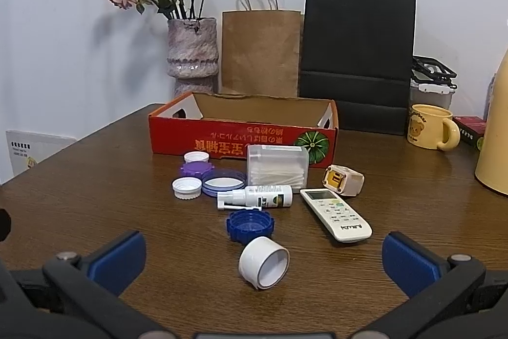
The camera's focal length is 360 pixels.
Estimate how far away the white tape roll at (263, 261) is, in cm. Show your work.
True size ≈ 4.5 cm
Opposite edges: (248, 283), (276, 243)
Size in pixels = sqrt((276 - 248)^2 + (283 - 243)^2) = 49 px
Distance = focal length * true size / size in pixels = 360 * 4.5 / 49 = 33.1 cm
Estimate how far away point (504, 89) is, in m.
0.499
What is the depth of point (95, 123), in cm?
113.0
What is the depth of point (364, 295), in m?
0.324
